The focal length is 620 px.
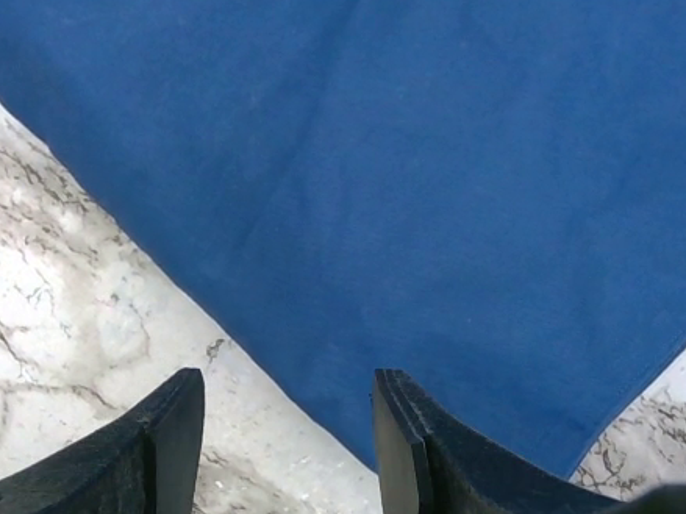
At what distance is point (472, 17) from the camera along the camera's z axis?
0.756ft

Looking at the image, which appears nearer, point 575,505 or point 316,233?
point 575,505

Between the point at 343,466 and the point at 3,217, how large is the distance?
0.174 metres

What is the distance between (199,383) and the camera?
0.462 ft

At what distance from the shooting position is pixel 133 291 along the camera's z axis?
24.9cm

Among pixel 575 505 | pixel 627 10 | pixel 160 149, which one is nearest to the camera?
pixel 575 505

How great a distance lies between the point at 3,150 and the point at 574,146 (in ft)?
0.734

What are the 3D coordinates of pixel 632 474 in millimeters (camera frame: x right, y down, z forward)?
(121, 91, 256)

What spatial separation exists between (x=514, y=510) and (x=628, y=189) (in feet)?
0.662

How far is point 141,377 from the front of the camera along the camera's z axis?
25.0 cm

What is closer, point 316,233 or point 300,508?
point 316,233

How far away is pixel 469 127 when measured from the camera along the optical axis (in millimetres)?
233

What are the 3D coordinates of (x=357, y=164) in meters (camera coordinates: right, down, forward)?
(0.005, -0.033, 0.230)

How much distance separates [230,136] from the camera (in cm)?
21.8

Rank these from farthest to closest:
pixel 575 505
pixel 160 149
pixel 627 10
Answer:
1. pixel 627 10
2. pixel 160 149
3. pixel 575 505

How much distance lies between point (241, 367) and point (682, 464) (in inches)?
7.44

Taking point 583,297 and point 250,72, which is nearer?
point 250,72

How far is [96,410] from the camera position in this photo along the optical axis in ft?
0.819

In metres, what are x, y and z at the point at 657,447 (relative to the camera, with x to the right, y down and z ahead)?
(0.131, 0.080, 0.256)

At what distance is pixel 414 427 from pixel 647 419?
0.195m

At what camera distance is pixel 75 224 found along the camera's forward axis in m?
0.248

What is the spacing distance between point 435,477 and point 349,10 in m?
0.181

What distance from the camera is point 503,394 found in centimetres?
23.7
